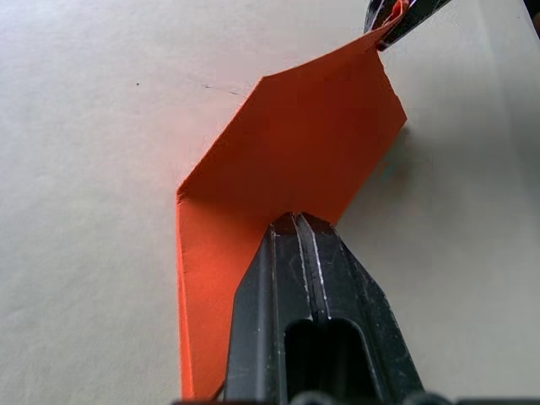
Q: Between point (177, 155) and point (452, 203), which is further from where the shot was taken?
A: point (452, 203)
Q: What's the camera depth reading for point (198, 274)? Roughly is fine.
A: 9 centimetres
Q: Compute the depth of point (111, 67) in camera coordinates. Roughly is fine.
A: 12 centimetres
Q: Can you measure point (62, 202) to point (158, 143)? Roughly is fine.
A: 3 centimetres
Q: For the log: distance between point (368, 193) and point (198, 274)? Roughly is fine.
A: 7 centimetres
